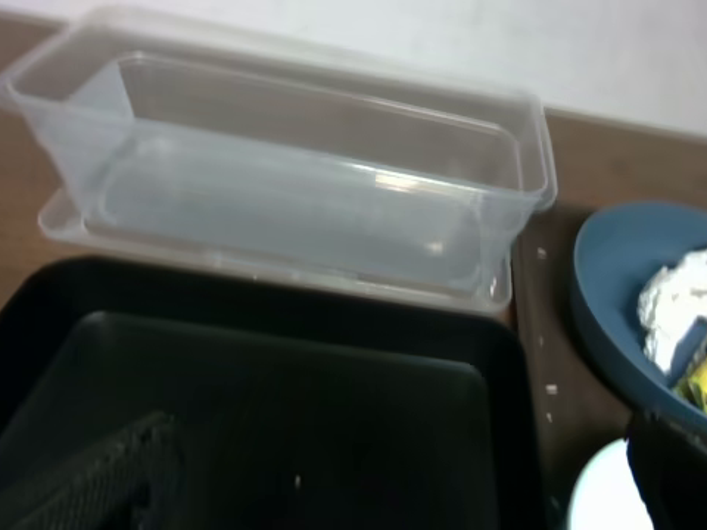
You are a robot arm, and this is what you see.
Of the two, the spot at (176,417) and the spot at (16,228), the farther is the spot at (16,228).
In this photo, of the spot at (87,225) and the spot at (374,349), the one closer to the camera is the spot at (374,349).
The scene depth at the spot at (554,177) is 269 mm.
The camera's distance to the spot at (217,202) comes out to 310 mm.
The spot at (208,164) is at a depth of 284 mm.
